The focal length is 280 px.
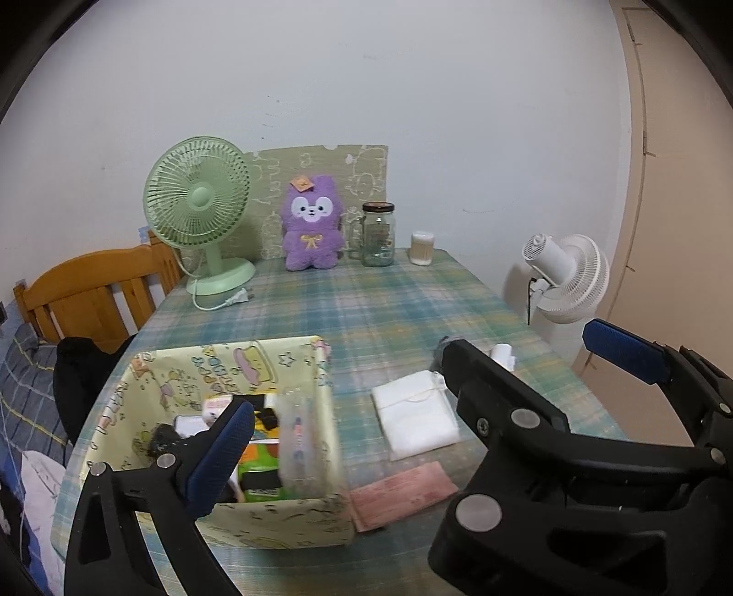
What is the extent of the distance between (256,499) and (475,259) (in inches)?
32.61

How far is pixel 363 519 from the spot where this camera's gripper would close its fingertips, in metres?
0.134

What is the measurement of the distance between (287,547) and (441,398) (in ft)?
0.653

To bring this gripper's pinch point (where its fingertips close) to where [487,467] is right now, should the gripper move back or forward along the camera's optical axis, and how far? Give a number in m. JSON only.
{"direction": "back", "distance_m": 0.083}

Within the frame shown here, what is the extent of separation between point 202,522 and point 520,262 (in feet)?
3.310

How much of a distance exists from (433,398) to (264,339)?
0.863ft

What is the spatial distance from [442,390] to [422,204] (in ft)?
1.856

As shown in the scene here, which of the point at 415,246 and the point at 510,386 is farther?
the point at 415,246

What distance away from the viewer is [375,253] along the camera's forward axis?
0.616 metres

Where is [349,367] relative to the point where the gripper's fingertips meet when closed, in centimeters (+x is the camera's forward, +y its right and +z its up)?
(22.3, -2.5, -2.5)

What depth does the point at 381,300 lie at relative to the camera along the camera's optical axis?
50.1 centimetres

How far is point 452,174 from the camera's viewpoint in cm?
66.1

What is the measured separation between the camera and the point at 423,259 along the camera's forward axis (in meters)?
0.647

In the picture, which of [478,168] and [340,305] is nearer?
[340,305]

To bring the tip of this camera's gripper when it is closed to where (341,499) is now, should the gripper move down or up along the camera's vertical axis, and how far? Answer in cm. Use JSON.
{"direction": "down", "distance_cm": 5.7}

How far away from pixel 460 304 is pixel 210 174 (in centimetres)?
51.2

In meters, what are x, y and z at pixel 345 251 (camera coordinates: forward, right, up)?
(0.723, -0.063, 0.183)

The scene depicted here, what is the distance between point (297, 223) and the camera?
1.899 feet

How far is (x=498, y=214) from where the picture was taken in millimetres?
743

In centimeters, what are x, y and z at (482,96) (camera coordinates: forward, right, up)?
(54.3, 31.0, 61.2)

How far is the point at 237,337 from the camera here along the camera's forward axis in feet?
1.329

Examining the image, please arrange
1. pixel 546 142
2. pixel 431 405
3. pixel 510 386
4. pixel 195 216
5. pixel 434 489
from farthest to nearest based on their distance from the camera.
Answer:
1. pixel 546 142
2. pixel 195 216
3. pixel 431 405
4. pixel 434 489
5. pixel 510 386

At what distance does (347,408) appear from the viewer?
0.298m

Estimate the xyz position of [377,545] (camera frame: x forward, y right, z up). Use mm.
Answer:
(171, 7, -177)

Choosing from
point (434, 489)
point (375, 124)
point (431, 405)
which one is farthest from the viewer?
point (375, 124)

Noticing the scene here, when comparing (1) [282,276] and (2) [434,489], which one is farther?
(1) [282,276]

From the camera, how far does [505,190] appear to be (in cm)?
70.5
